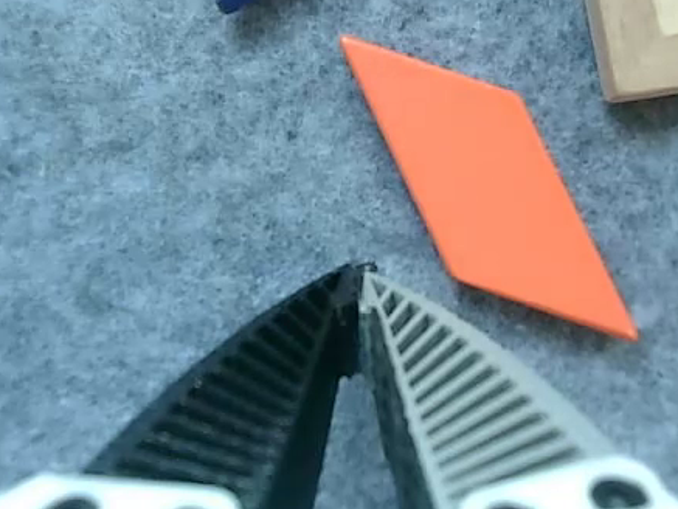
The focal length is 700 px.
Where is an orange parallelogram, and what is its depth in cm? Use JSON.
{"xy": [475, 165], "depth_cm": 12.3}
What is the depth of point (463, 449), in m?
0.082
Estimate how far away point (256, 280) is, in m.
0.133
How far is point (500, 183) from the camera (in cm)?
12.3
